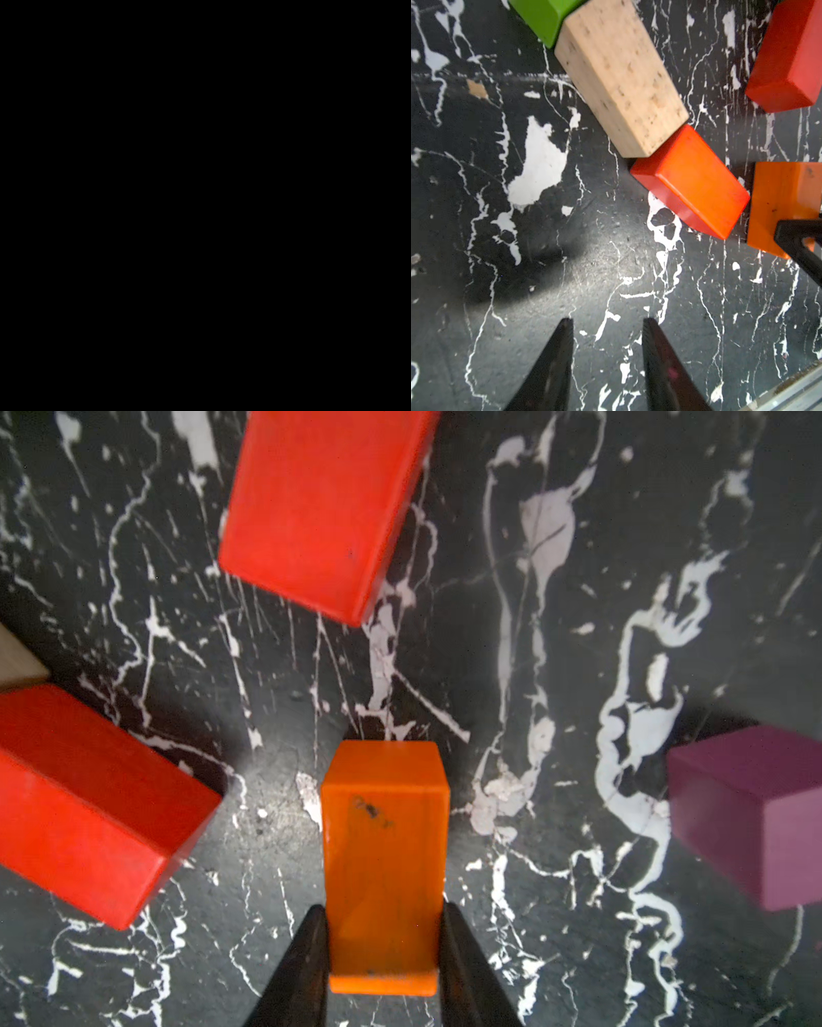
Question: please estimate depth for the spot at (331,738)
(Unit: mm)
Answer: 105

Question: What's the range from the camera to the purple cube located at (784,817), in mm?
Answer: 83

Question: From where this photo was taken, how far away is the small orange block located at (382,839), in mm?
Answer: 80

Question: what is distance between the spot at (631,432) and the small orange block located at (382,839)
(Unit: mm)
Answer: 109

